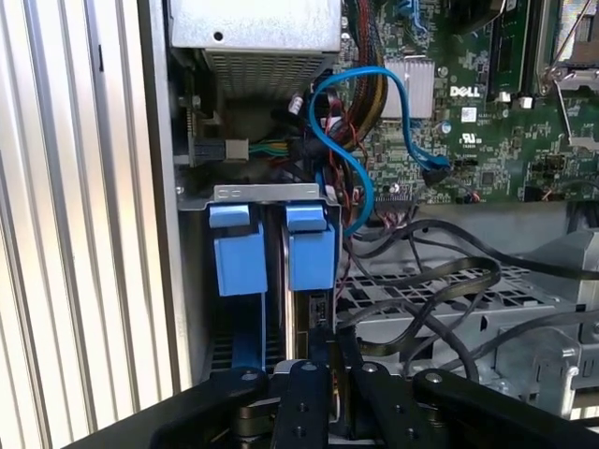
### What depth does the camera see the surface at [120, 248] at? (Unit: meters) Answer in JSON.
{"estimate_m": 0.291}

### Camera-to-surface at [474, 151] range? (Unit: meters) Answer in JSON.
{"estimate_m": 0.313}

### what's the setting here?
Inside an open desktop computer case

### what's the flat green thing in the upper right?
It's a circuit board with DELL printed on it.

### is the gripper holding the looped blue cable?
No, it isn't.

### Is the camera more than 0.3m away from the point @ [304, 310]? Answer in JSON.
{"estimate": false}

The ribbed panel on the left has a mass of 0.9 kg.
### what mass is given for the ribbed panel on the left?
The ribbed panel's mass is given as 0.9 kg.

